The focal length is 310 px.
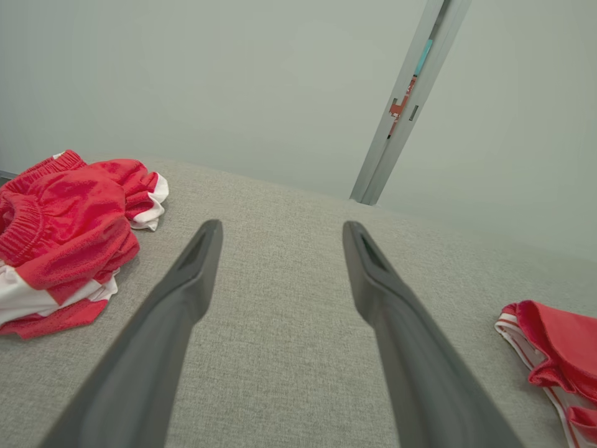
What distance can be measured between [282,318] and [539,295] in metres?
0.330

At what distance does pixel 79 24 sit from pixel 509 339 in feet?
2.957

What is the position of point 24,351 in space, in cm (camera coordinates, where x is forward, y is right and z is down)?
(17.0, -16.7, 7.9)

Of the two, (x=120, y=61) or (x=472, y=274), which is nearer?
(x=472, y=274)

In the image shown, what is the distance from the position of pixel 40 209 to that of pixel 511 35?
0.836 meters

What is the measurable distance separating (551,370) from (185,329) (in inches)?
11.57

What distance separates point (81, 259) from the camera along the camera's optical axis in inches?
7.14

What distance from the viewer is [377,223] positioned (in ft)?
1.411

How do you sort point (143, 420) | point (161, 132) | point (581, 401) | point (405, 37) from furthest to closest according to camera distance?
point (161, 132) → point (405, 37) → point (581, 401) → point (143, 420)

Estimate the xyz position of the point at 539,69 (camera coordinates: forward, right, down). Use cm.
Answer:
(65.2, 51.2, -32.9)

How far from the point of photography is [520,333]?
28.2 centimetres

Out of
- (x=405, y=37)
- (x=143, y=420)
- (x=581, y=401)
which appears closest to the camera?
(x=143, y=420)

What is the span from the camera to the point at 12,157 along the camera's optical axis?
73.7 centimetres

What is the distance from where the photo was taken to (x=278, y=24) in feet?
1.973

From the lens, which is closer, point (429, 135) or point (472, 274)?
point (472, 274)

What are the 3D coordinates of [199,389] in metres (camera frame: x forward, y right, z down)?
(0.185, -0.060, 0.102)

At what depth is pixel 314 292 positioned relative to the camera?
27.7cm

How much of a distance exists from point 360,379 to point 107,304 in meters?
0.190

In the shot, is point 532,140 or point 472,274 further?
point 532,140

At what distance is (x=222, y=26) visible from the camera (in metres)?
0.600

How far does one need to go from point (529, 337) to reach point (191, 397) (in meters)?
0.270

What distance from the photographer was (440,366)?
61mm

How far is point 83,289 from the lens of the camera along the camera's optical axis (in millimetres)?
195
